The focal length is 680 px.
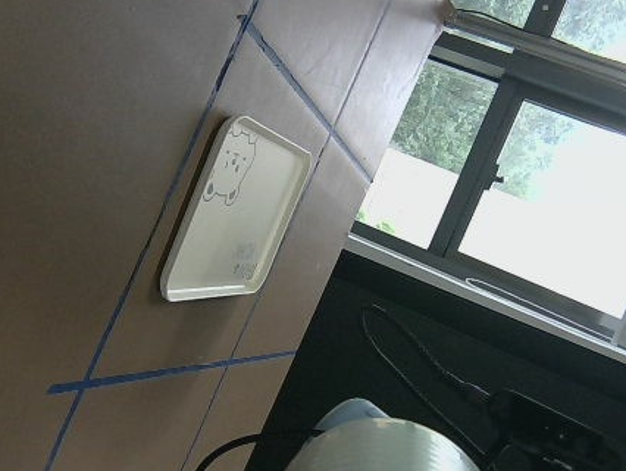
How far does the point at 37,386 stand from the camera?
60.4 cm

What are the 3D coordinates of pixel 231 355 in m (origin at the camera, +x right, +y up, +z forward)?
(-0.127, -0.187, 1.062)

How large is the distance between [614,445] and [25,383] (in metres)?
0.465

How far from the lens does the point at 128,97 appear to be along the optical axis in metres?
0.564

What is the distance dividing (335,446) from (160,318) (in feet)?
2.046

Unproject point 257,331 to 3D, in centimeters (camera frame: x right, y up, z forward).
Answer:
(-9.2, -16.0, 113.4)

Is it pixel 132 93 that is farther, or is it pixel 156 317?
pixel 156 317

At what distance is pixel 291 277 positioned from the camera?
1186 millimetres

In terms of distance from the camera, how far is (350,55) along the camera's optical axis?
101.4cm

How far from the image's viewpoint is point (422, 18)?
1.308m

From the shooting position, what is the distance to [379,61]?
1165 millimetres

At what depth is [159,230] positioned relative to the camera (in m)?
0.694

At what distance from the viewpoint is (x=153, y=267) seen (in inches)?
28.17

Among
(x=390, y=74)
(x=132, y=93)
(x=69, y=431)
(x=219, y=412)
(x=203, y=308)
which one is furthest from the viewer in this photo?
(x=390, y=74)

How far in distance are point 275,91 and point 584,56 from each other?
83.3 cm

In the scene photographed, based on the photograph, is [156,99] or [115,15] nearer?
[115,15]

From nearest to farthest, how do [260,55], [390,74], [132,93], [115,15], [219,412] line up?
1. [115,15]
2. [132,93]
3. [260,55]
4. [219,412]
5. [390,74]

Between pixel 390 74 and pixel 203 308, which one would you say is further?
pixel 390 74

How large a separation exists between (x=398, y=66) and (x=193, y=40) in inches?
29.05

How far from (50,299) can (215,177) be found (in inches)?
9.76

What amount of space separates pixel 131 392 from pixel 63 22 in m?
0.456

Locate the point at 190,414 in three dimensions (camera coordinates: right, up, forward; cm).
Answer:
(-17.8, -25.9, 98.8)

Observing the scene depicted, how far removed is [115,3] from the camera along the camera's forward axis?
19.89 inches
